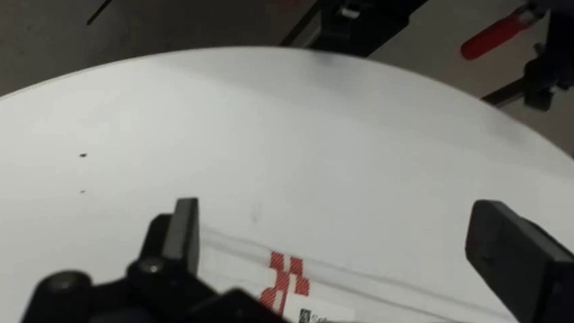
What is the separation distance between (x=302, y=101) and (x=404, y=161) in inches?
3.69

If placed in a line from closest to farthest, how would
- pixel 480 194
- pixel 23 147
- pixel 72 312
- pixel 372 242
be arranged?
pixel 72 312 < pixel 23 147 < pixel 372 242 < pixel 480 194

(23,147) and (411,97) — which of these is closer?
(23,147)

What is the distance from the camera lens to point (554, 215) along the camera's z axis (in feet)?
1.438

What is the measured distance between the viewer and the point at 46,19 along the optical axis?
100.2 cm

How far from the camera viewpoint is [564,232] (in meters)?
0.439

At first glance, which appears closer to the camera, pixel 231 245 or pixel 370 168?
pixel 231 245

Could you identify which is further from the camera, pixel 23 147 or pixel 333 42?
pixel 333 42

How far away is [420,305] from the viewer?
37.3cm

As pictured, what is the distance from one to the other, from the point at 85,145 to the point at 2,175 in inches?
2.05

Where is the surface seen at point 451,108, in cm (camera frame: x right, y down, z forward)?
(13.4, -4.4, 42.1)

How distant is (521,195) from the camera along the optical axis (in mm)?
430

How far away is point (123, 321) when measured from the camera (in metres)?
0.107

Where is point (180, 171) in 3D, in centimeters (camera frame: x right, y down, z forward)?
(-7.2, 0.7, 32.6)

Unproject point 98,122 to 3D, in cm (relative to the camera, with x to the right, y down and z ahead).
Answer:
(-12.3, -2.5, 31.2)

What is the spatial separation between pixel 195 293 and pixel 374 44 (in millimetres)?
520

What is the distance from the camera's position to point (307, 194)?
357mm

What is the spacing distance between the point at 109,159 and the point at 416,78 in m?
0.253

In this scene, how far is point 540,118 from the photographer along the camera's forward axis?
5.174ft

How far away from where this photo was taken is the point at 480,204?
162mm

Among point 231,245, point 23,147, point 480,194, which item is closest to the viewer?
point 23,147

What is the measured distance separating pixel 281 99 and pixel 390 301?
16.6 centimetres

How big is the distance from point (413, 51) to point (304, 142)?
3.701 feet
